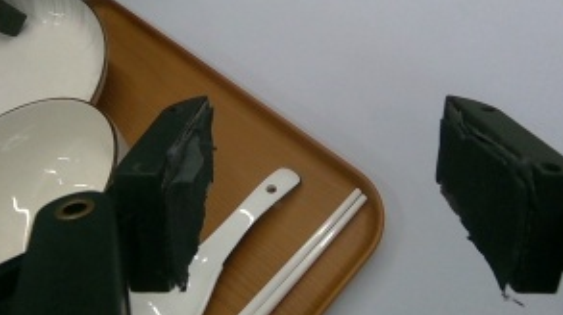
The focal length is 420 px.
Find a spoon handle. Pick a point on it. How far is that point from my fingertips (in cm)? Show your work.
Where the fingertips would meet: at (324, 127), depth ≈ 11.2 cm
Spoon handle: at (281, 181), depth ≈ 24.9 cm
Ahead = object depth - fingertip depth = 24.9 - 11.2 = 13.7 cm
Right of the fingertips ≈ -1.5 cm
Down from the fingertips ≈ 4.0 cm
Straight-line distance = √(ahead² + right² + down²) = √(13.7² + (-1.5)² + 4.0²) = 14.4 cm
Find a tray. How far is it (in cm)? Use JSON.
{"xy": [158, 75], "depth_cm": 34.0}
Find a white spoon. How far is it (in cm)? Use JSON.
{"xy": [166, 312], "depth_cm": 20.6}
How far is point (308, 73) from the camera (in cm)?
31.6
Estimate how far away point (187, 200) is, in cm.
7.8
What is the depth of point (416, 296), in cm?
20.6
